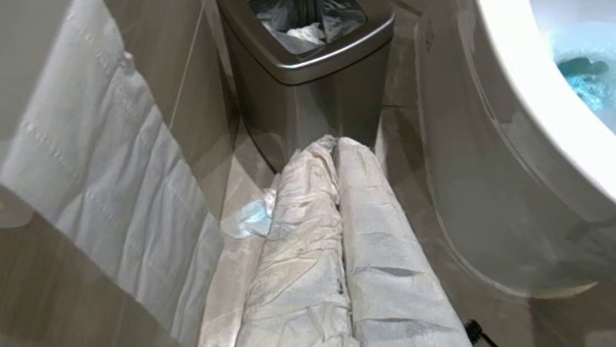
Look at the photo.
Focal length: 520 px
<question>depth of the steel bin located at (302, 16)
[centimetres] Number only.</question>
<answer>79.8</answer>
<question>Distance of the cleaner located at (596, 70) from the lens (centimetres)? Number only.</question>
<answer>67.6</answer>
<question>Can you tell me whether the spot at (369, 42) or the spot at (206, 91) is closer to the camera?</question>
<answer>spot at (369, 42)</answer>
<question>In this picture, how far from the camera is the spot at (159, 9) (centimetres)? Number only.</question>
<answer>54.2</answer>
